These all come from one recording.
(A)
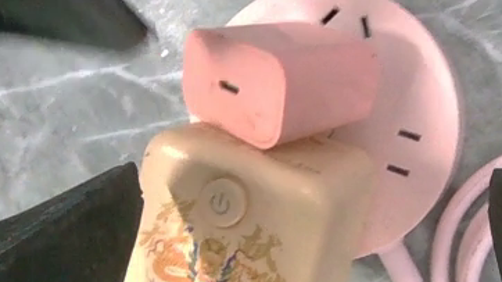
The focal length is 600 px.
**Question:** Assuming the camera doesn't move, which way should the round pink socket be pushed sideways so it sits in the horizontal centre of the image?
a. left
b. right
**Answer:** a

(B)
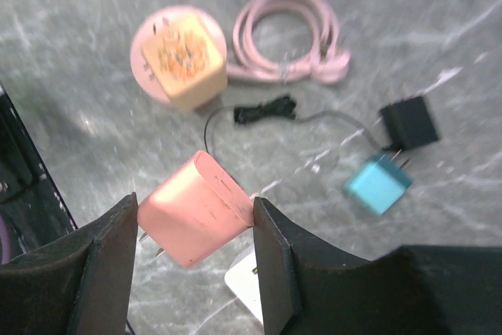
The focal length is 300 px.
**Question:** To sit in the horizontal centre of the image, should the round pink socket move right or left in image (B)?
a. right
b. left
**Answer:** a

